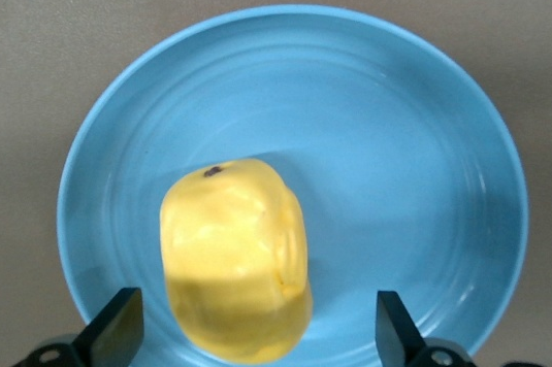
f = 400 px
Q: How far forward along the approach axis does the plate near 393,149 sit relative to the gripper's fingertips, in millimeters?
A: 21 mm.
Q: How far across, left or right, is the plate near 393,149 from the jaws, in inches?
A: Right 2.3 in.
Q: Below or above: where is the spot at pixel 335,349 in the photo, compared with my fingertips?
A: Below.
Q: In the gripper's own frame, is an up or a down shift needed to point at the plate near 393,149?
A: Up.
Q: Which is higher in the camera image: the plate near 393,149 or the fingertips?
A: The plate near 393,149.
